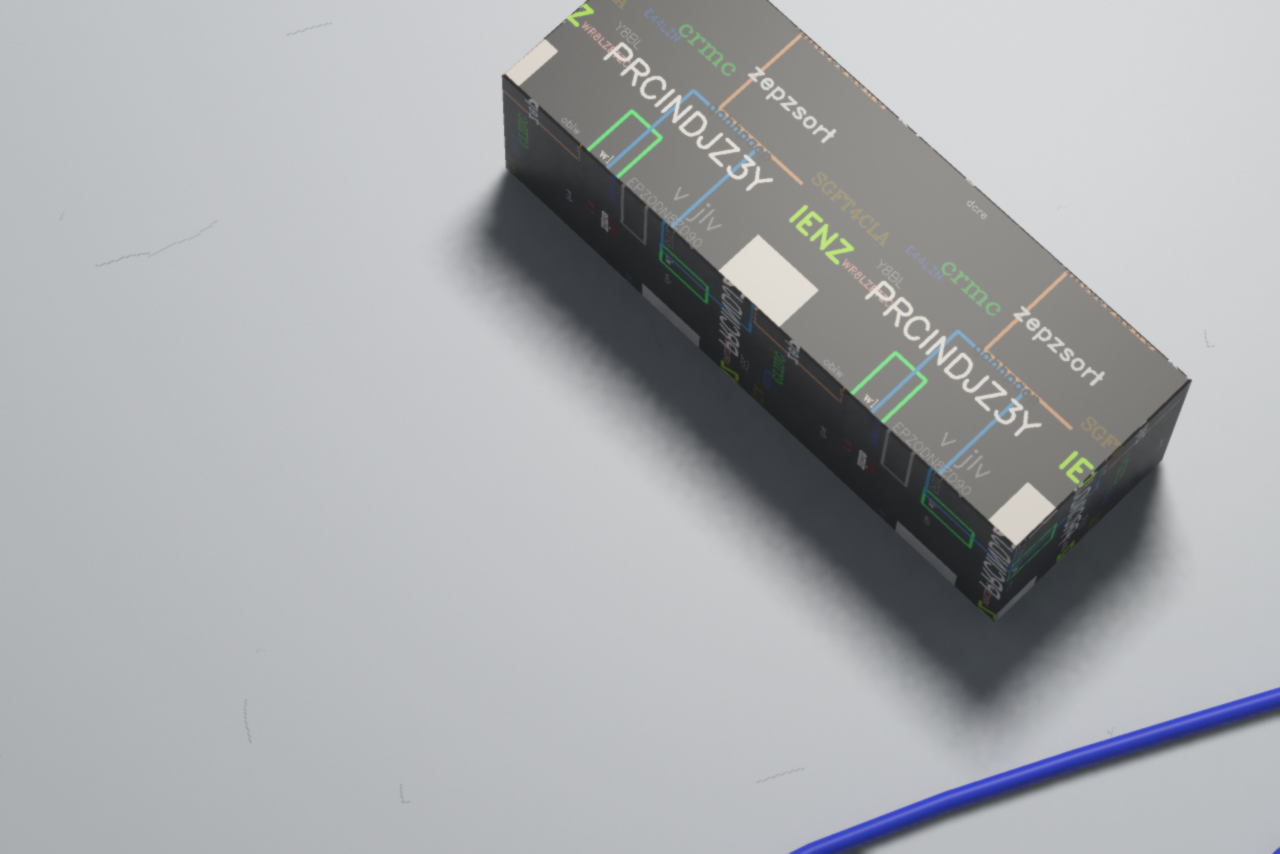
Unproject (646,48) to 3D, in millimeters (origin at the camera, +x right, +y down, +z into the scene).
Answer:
(2, -110, 1178)

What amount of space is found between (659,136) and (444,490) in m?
0.124

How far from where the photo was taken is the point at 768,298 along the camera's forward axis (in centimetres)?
115.0

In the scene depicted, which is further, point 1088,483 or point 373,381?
point 373,381

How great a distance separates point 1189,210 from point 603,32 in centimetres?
19.2

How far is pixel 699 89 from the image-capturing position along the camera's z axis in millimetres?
1174

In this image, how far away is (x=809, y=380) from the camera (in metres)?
1.157

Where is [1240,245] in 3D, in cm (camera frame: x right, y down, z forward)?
(18.2, -5.5, 122.9)

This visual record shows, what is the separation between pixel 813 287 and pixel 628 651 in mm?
121

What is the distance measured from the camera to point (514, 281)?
1.222 metres

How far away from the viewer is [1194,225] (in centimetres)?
123.2

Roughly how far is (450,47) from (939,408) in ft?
0.697

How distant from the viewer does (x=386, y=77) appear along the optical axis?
1246 mm

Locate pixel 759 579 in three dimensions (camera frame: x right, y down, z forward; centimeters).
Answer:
(3.5, 4.5, 118.9)

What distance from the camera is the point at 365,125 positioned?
1240mm

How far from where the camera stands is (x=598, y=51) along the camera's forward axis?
46.36 inches

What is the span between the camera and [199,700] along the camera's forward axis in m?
1.173

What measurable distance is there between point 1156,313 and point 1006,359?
94mm

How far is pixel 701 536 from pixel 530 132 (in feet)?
0.422
